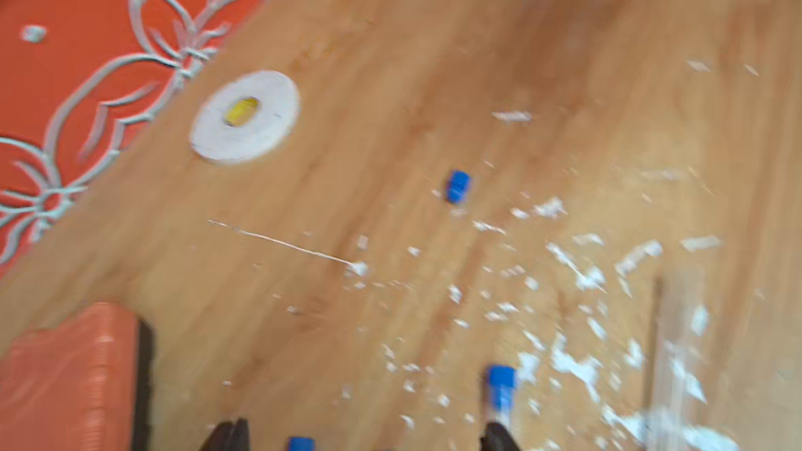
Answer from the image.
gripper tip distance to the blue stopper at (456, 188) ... 262 mm.
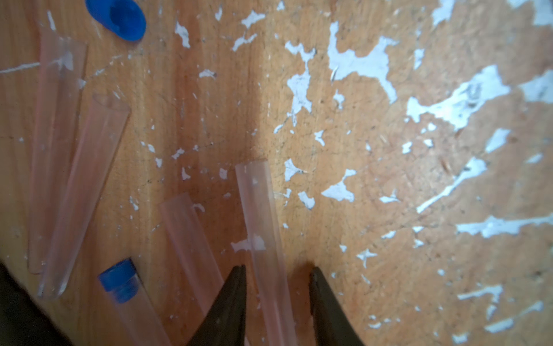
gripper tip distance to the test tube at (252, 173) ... 49 mm.
